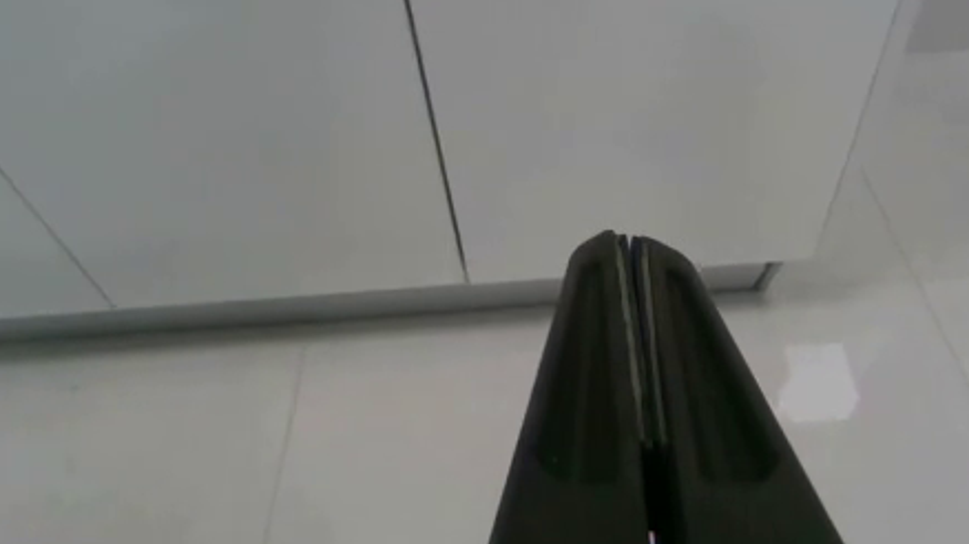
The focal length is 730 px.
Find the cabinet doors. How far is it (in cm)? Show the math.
Pixel: (644, 60)
Opposite edges: (430, 81), (870, 81)
Apparent size = 870 - 430 = 440 px
Actual size ≈ 40.1 cm
Depth = focal length · actual size / apparent size = 730 · 40.1 / 440 = 66.5 cm
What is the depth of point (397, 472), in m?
0.78
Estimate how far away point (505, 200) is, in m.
0.75
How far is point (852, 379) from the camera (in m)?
0.85
